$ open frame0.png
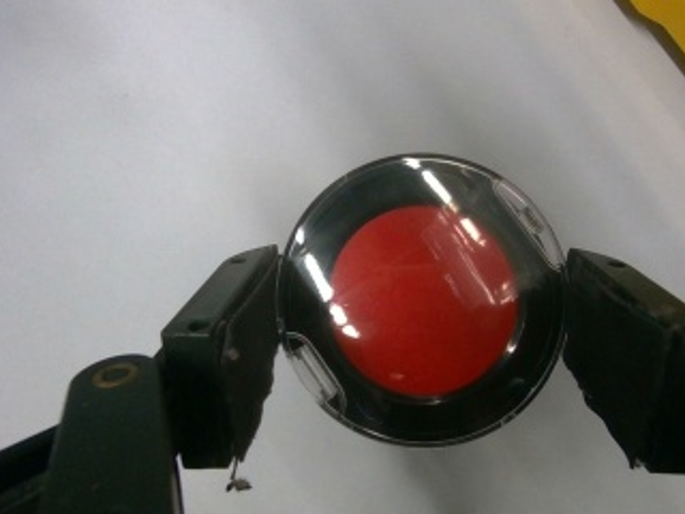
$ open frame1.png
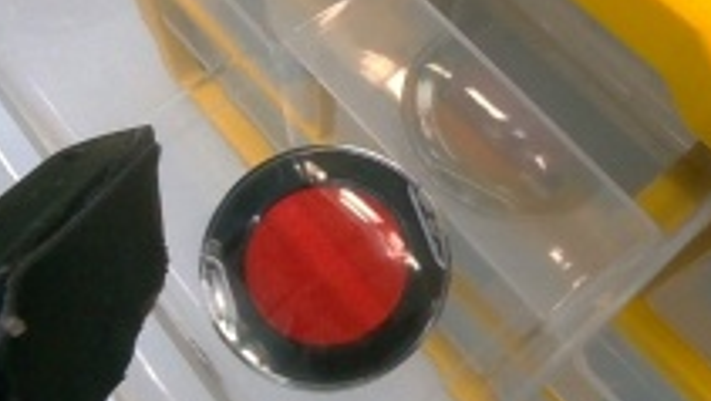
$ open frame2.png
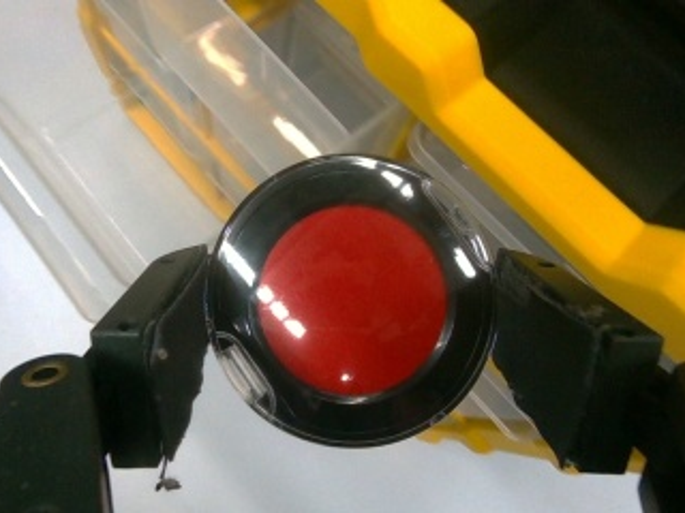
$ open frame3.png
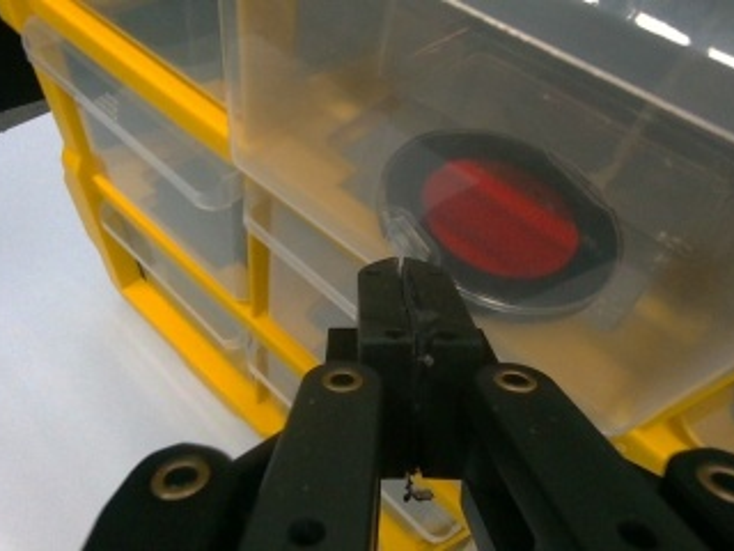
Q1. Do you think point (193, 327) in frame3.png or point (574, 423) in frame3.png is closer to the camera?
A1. Point (574, 423) in frame3.png.

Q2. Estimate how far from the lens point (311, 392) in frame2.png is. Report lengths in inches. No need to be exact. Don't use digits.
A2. Three inches.

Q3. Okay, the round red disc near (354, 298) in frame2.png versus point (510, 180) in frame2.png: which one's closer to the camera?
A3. The round red disc near (354, 298) in frame2.png.

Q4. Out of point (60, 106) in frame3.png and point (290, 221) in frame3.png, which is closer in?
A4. Point (290, 221) in frame3.png.

